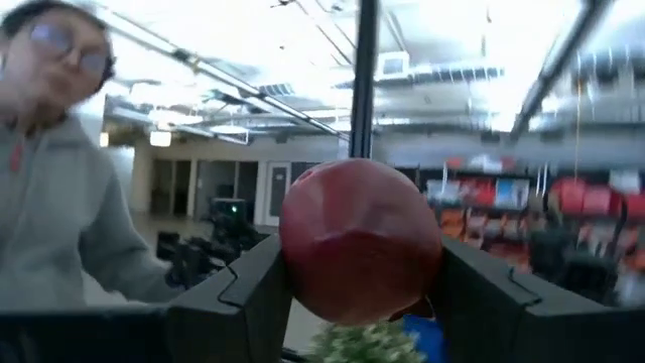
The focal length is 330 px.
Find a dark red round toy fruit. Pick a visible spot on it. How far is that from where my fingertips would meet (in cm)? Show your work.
Where the fingertips would meet: at (355, 238), depth ≈ 10.9 cm
Dark red round toy fruit: at (361, 233), depth ≈ 7.9 cm
Forward = object depth − fingertip depth = 7.9 − 10.9 = -3.0 cm
Right of the fingertips ≈ -0.2 cm
Down from the fingertips ≈ -0.6 cm
Distance = √(forward² + right² + down²) = √((-3.0)² + (-0.2)² + (-0.6)²) = 3.1 cm
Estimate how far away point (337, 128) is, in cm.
460.2
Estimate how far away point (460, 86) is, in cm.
373.6
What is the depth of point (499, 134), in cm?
412.7
